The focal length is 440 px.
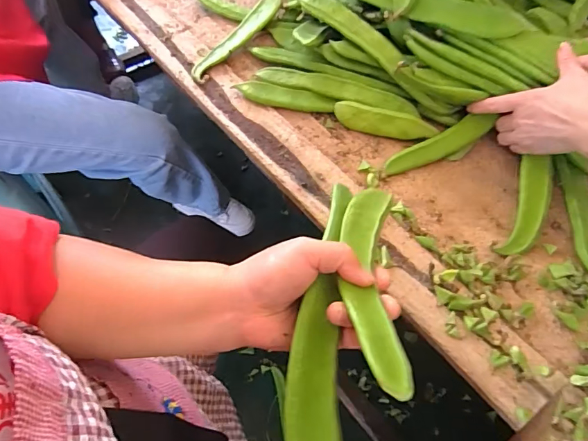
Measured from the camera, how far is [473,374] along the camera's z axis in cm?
41.6

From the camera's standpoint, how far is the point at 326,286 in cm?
31.2

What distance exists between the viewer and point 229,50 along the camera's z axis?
0.60 m

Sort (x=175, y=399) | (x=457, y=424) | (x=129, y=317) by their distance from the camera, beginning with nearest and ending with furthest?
(x=129, y=317)
(x=175, y=399)
(x=457, y=424)

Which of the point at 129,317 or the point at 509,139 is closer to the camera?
the point at 129,317

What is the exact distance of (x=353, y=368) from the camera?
109.1 centimetres

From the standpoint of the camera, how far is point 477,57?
565mm

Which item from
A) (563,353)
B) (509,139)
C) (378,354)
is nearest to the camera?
(378,354)

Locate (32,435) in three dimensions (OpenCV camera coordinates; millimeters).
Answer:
(-115, 95, 184)

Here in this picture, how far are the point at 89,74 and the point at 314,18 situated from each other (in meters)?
0.68

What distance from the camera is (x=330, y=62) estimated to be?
0.60 meters

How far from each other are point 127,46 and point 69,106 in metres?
1.16

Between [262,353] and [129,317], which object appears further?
[262,353]

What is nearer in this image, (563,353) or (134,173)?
(563,353)

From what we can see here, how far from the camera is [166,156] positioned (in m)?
0.72

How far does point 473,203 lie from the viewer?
0.53 metres

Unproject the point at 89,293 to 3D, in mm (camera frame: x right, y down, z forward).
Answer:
(-146, 52, 303)

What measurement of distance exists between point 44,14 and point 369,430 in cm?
118.1

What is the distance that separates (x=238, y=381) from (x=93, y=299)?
809mm

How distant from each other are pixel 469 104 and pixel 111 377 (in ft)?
1.68

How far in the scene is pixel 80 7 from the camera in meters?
1.38

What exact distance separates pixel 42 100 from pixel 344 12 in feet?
1.53

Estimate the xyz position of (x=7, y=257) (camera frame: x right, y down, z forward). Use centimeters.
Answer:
(-18.6, 2.4, 27.0)
